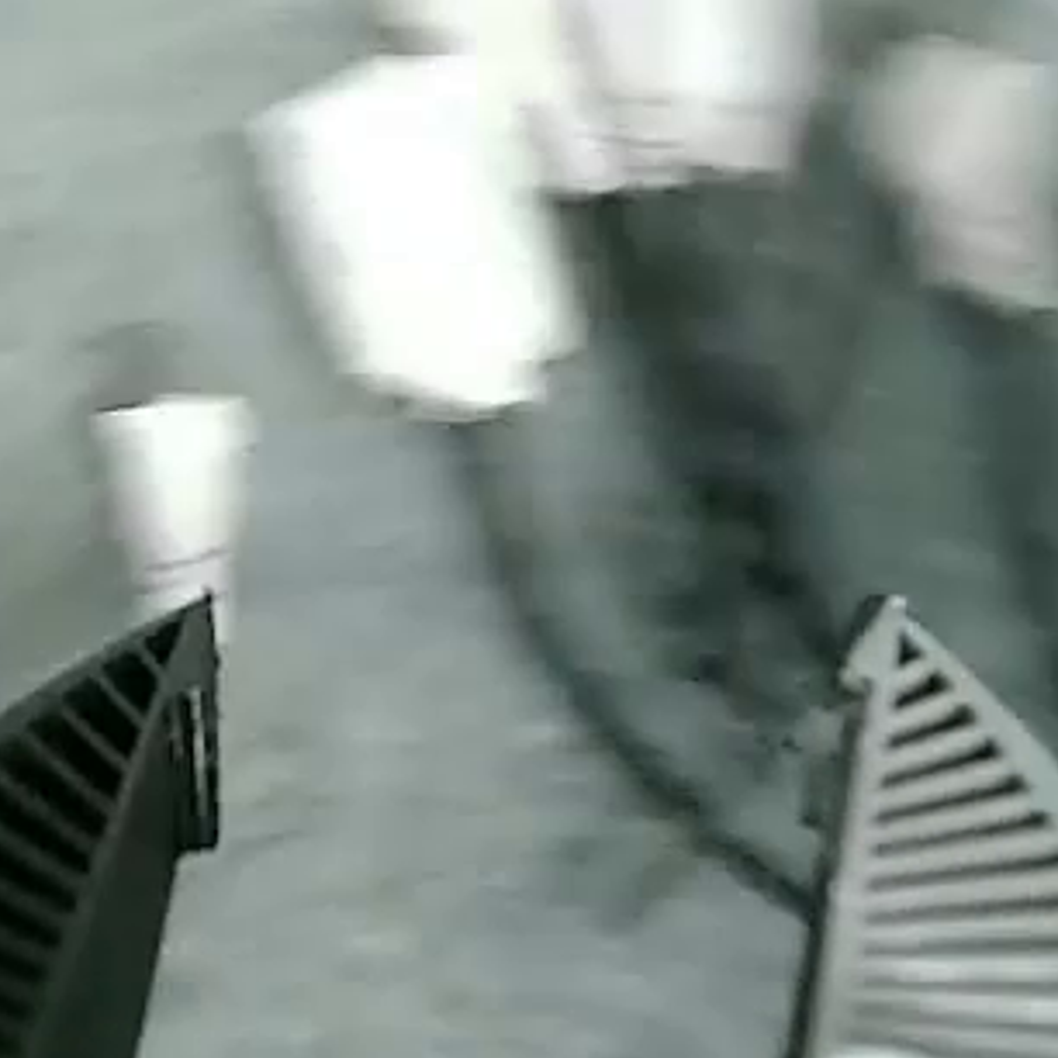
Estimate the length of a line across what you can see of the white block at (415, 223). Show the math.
True size ≈ 5.9 cm
Edge pixels: (362, 63), (479, 414)
Apparent size = √((479 − 362)² + (414 − 63)²) = 370 px
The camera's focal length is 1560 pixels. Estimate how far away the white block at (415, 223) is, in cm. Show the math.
Distance from the camera = focal length × true size / apparent size = 1560 × 5.9 / 370 = 24.9 cm
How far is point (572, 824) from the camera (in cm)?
22.9
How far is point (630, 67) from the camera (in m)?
0.239
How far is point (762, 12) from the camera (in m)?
0.259
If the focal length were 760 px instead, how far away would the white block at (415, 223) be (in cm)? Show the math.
Distance from the camera = focal length × true size / apparent size = 760 × 5.9 / 370 = 12.1 cm
